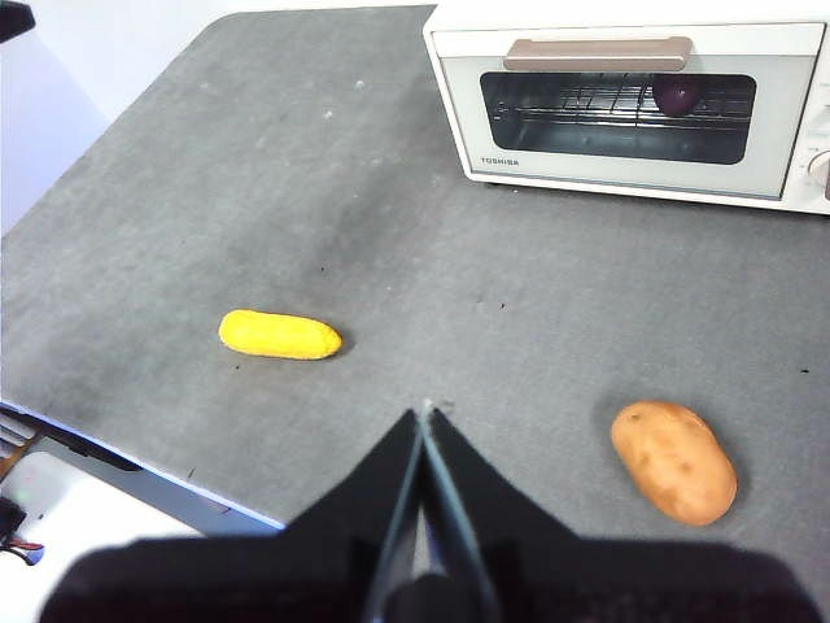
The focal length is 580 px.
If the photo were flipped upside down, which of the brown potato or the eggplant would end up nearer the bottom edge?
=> the eggplant
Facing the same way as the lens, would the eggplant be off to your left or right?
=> right
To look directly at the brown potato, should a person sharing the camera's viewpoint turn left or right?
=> right
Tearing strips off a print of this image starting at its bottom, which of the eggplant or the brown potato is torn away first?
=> the brown potato
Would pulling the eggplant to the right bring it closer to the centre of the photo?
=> no
